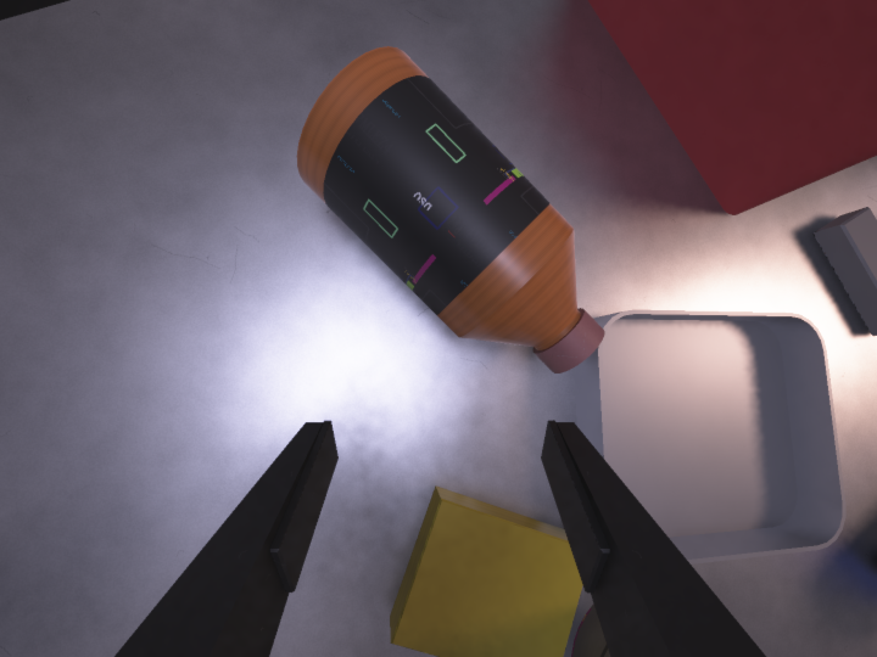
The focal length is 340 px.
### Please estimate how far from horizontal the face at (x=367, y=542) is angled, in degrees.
Roughly 0 deg.

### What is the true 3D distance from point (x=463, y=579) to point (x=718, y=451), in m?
Roughly 0.166 metres.

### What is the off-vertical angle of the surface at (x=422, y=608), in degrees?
Roughly 90 deg.

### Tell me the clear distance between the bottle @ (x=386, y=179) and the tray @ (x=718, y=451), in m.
Roughly 0.012 metres.

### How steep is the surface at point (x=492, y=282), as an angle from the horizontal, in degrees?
Roughly 32 deg.

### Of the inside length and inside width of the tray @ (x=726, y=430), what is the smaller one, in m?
Roughly 0.123 metres.

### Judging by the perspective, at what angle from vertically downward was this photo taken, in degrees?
Roughly 11 deg.

